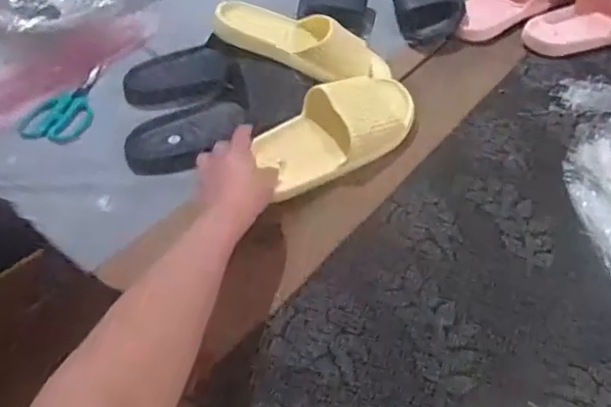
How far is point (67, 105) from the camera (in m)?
0.796
